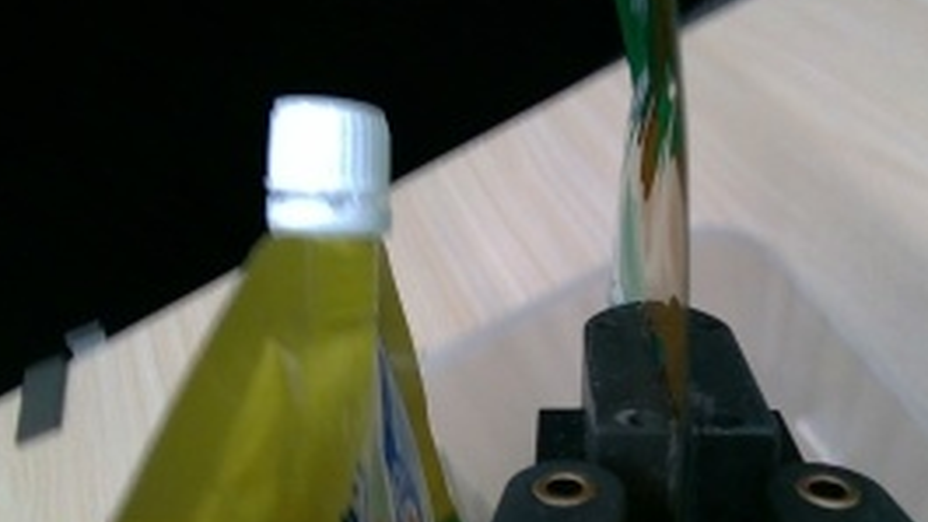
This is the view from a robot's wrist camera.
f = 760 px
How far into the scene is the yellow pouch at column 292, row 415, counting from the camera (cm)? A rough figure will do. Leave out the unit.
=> 11
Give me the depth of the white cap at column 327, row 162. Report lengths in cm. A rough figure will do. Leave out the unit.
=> 12
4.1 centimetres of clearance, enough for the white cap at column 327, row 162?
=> yes
